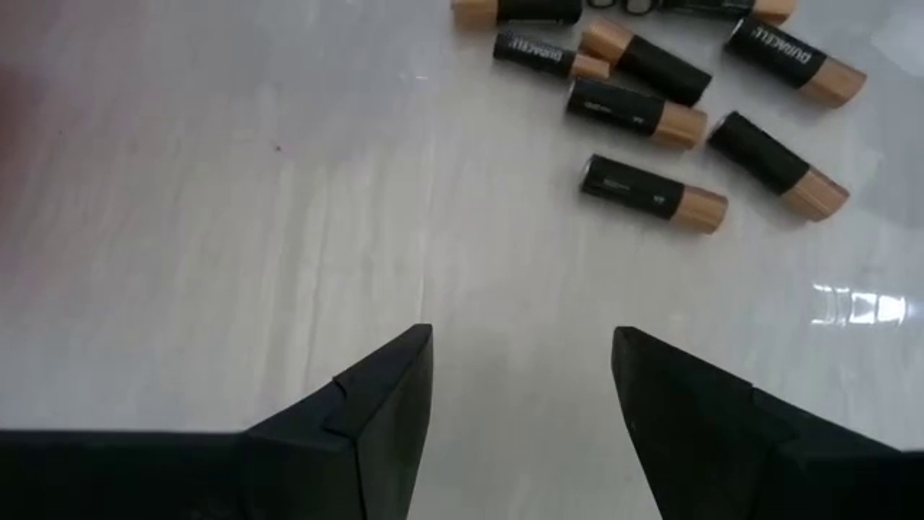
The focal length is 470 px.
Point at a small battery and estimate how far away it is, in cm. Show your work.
Pixel: (768, 48)
Edge pixels: (734, 31), (854, 94)
Size in pixels = sqrt((854 - 734)**2 + (94 - 31)**2) = 136 px
Actual size ~ 4.9 cm
Distance from the camera = focal length * actual size / size in pixels = 470 * 4.9 / 136 = 16.9 cm
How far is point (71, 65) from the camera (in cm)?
17.4
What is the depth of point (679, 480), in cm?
7.5
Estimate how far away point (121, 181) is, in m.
0.165
